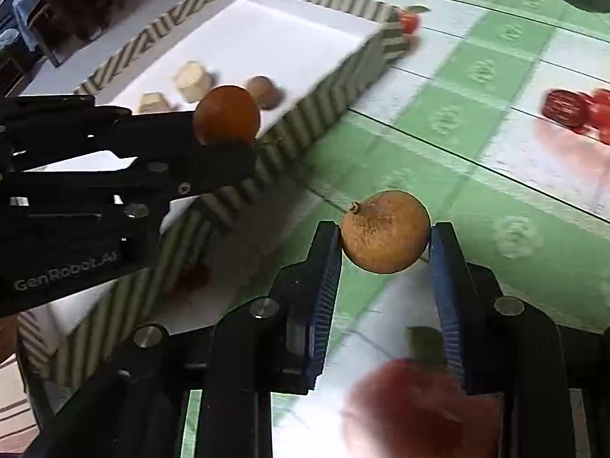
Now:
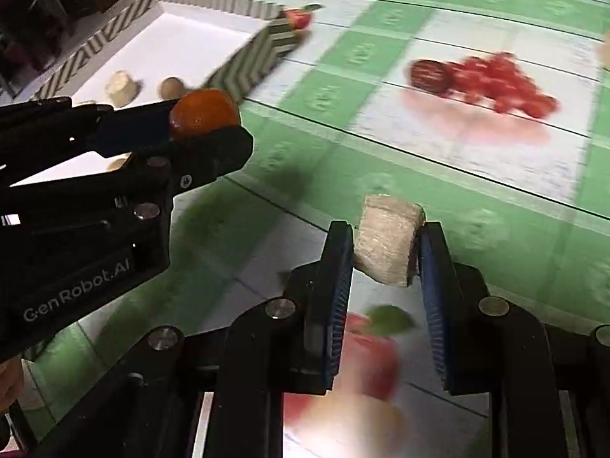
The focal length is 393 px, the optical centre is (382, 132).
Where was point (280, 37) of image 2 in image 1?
[392, 42]
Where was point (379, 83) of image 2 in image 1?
[508, 109]
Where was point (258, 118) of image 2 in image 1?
[368, 135]
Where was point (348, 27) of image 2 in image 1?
[462, 38]
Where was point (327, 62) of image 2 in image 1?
[444, 77]
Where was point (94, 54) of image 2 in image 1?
[159, 38]
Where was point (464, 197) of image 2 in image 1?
[607, 250]
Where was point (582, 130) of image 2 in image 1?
out of view
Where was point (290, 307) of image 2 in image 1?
on the gripper
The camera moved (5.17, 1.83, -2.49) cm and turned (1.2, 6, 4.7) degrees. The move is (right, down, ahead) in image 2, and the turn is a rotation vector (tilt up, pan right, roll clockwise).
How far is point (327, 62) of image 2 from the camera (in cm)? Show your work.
In image 1: (444, 77)
Lens distortion: small
With the camera's turn undone = (444, 77) rotated by (-1.2, -6, -4.7) degrees = (398, 83)
Parallax in x = 398 - 327 = 71 px
Pixels from centre = 398 - 382 = 16 px
Depth = (focal length * move right - pixels from centre * move ahead) / parallax = (393 * 5.17 - 16 * (-2.49)) / 71 = (2031.81 - (-39.84)) / 71 = 2071.65 / 71 = 29.2 cm
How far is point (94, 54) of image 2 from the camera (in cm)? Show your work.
In image 1: (159, 38)
Lens distortion: too large to triangulate
Depth by eye: about 33.1 cm
